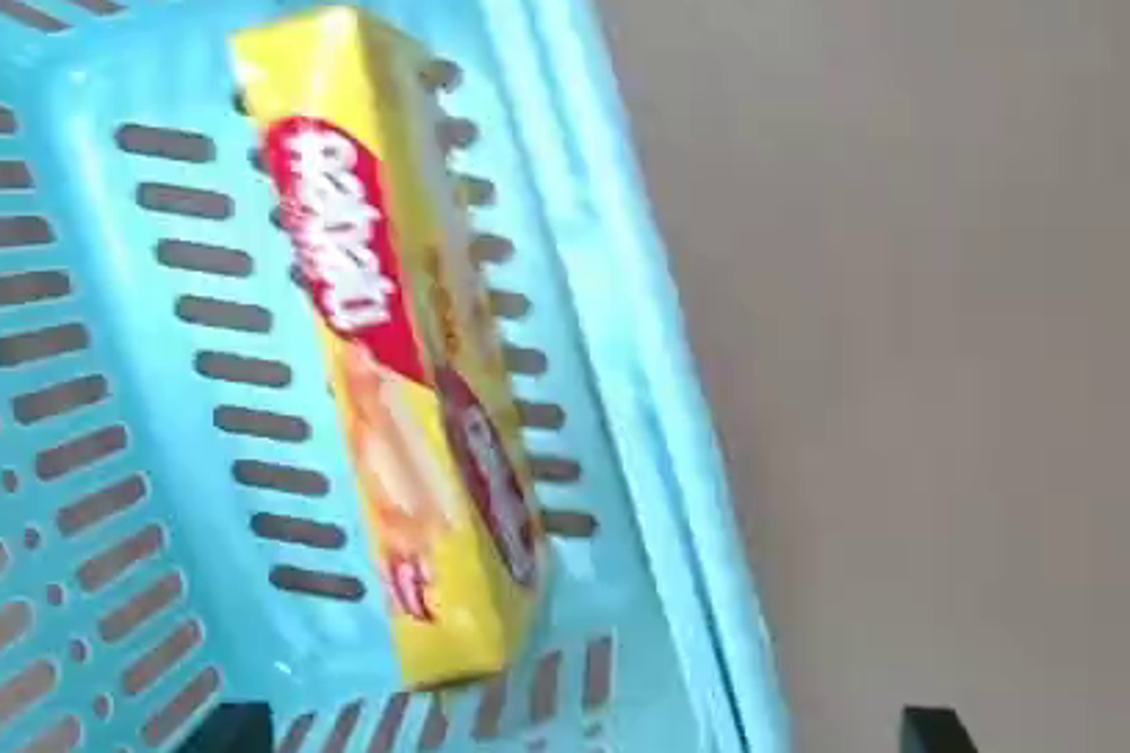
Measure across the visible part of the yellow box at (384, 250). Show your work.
Physical size ≈ 19.5 cm
Edge pixels: (319, 13), (500, 669)
Apparent size = sqrt((500 - 319)^2 + (669 - 13)^2) = 681 px
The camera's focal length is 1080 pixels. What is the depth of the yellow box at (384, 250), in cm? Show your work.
Distance = focal length * physical size / apparent size = 1080 * 19.5 / 681 = 30.9 cm
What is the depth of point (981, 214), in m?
0.394
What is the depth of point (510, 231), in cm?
39.6
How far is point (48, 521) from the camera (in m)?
0.338
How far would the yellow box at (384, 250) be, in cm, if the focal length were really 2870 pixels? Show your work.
Distance = focal length * physical size / apparent size = 2870 * 19.5 / 681 = 82.2 cm
